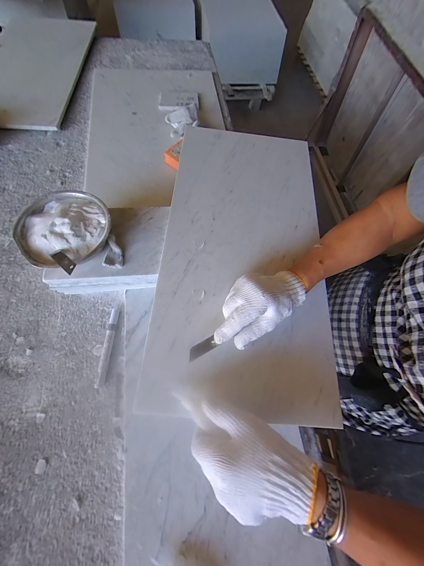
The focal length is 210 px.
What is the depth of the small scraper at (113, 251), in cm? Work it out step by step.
Edges: (112, 234), (106, 266)
Actual size across the line of sight ≈ 5.8 cm
Apparent size = √((112 - 106)² + (266 - 234)²) = 33 px
Distance = focal length × actual size / apparent size = 210 × 5.8 / 33 = 36.9 cm
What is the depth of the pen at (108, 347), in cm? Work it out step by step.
Edges: (116, 307), (98, 388)
Actual size across the line of sight ≈ 15.9 cm
Apparent size = √((116 - 98)² + (388 - 307)²) = 83 px
Distance = focal length × actual size / apparent size = 210 × 15.9 / 83 = 40.2 cm
